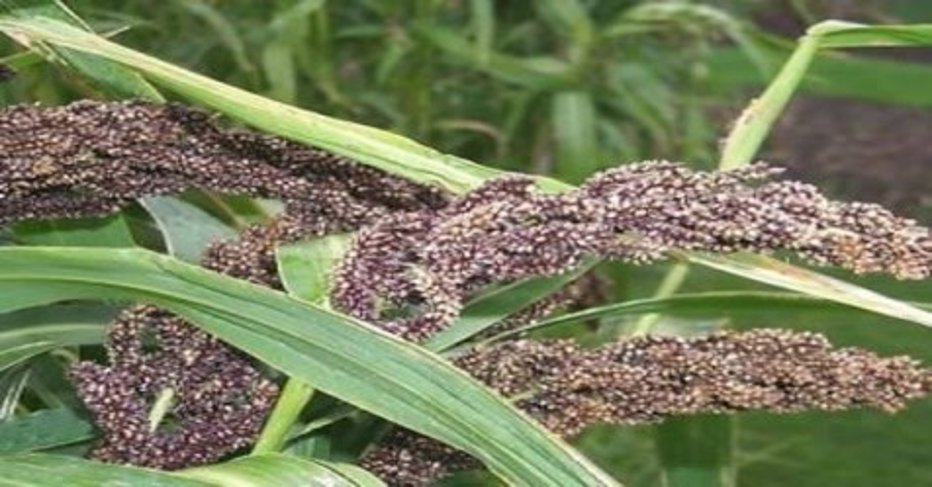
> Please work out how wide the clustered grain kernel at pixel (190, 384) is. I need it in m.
0.076 m
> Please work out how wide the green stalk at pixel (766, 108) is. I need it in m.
0.013 m
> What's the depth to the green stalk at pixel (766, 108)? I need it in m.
1.274 m
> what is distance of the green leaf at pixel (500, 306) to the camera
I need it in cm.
118.5 cm
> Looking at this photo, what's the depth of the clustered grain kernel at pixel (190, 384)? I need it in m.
1.123 m
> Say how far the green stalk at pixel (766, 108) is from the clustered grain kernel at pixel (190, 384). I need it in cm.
29.9 cm
